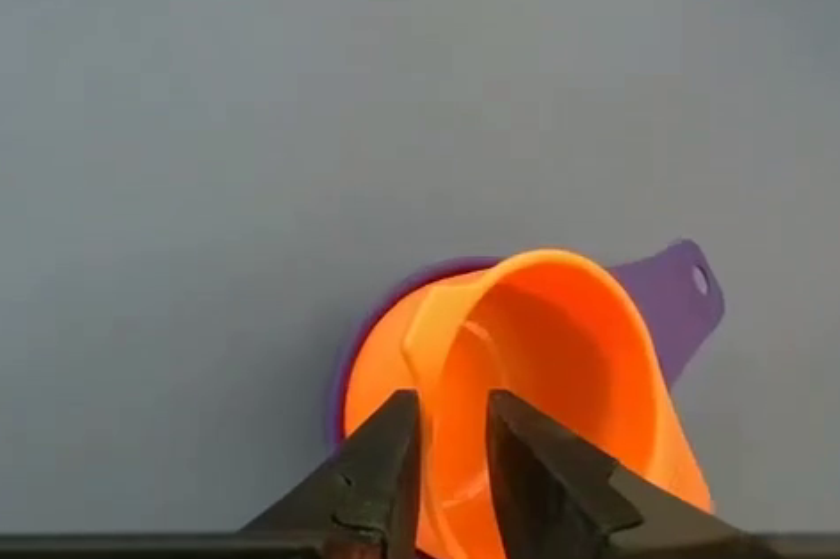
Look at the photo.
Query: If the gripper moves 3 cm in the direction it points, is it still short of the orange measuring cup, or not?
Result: yes
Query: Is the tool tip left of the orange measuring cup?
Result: yes
